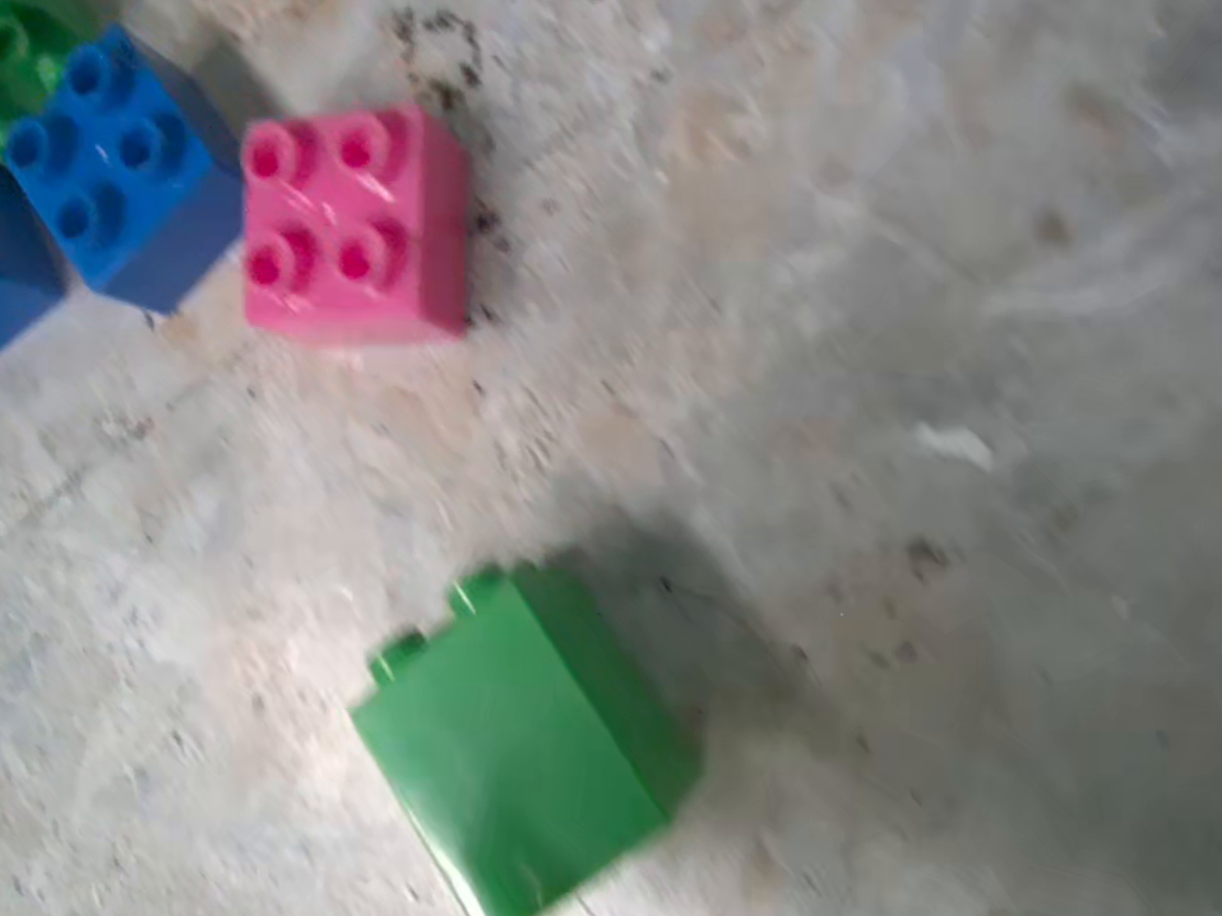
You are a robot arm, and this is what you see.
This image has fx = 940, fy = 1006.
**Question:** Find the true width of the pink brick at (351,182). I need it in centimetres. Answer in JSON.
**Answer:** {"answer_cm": 3.7}

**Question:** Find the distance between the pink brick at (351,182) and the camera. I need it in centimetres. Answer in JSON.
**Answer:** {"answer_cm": 15.2}

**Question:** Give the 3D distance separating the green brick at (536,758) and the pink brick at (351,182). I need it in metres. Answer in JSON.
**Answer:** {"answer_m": 0.090}

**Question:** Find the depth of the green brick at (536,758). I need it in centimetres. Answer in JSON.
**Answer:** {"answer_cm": 13.0}

